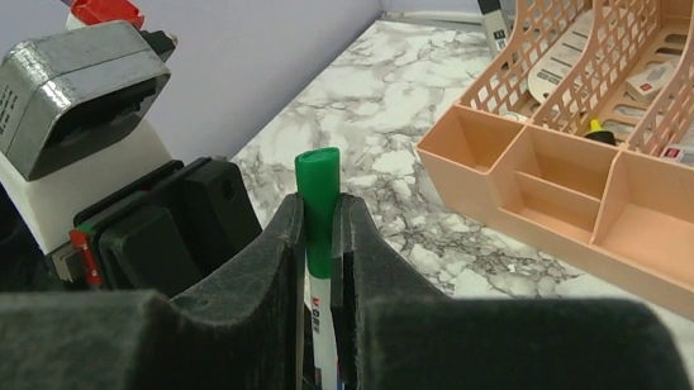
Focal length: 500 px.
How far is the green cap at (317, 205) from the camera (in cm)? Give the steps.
Physical size ≈ 3.7 cm
Endpoints: (317, 150), (317, 277)
Size in the image = 277 - 150 = 127 px
Distance from the camera = focal length * physical size / size in the image = 500 * 3.7 / 127 = 14.6 cm
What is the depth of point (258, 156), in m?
0.731
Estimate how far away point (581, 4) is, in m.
0.587
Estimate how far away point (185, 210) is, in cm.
18.7
